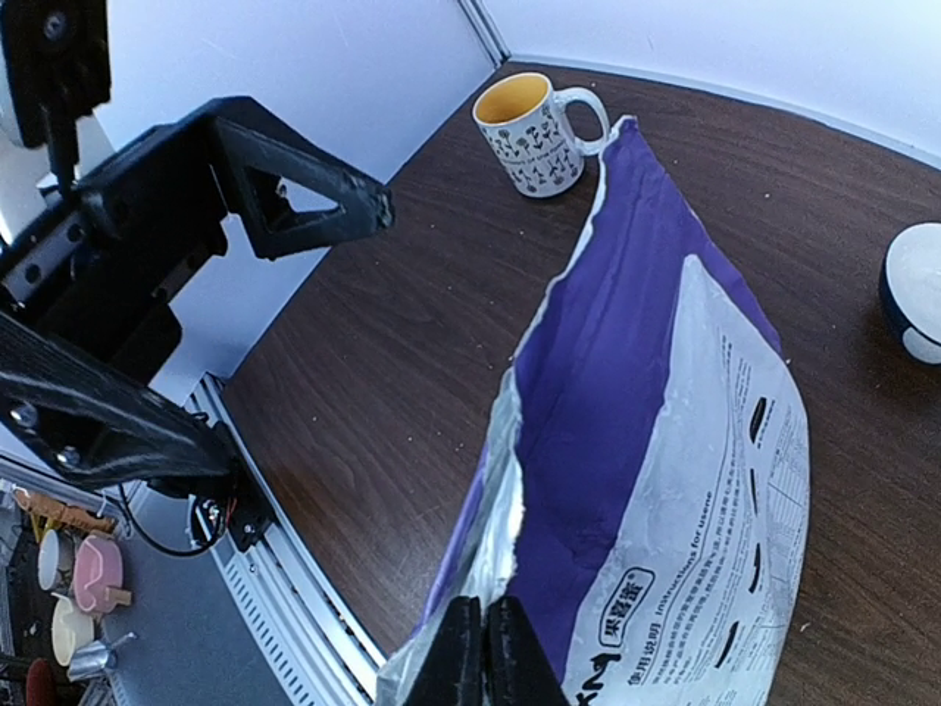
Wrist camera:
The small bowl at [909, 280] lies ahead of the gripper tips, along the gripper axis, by 0.218 m.
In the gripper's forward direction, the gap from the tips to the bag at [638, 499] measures 0.032 m.
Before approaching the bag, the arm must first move 0.040 m to the right and 0.003 m up.
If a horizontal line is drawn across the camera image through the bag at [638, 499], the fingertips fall below it.
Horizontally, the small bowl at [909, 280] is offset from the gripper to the right.
